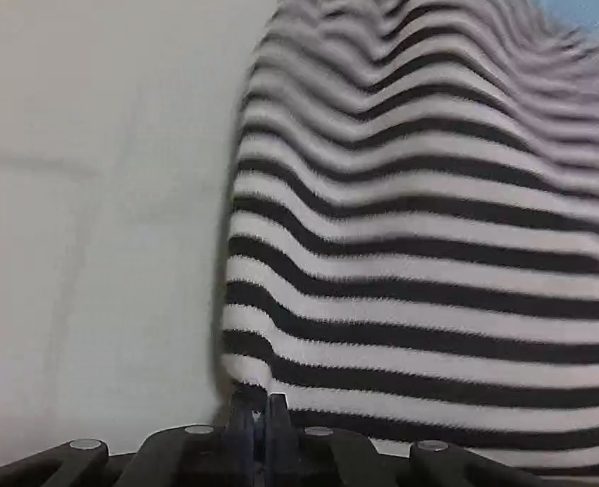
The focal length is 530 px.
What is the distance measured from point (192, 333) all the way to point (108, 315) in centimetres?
3.0

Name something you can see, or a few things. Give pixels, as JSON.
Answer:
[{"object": "black-and-white striped knit garment", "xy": [519, 245]}]

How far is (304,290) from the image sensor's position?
18.0 cm

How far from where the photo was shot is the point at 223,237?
193 millimetres

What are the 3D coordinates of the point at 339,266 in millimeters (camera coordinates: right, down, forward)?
(14, 8, 185)

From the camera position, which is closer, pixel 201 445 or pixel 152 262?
pixel 201 445

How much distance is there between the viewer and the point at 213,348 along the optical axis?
17.8 centimetres

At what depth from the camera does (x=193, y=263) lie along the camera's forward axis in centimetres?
18.7

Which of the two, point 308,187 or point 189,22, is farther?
point 189,22

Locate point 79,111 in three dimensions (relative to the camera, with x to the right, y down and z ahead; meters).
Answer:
(-0.089, -0.055, 0.197)

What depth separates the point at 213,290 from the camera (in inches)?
7.28

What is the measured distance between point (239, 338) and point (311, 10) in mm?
155

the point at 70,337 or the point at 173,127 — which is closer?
the point at 70,337

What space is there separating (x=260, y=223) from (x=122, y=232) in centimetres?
5.1

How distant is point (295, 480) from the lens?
0.09 metres

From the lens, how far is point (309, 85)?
214 millimetres

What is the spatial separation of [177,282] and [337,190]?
69mm

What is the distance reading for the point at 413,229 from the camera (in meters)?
0.19
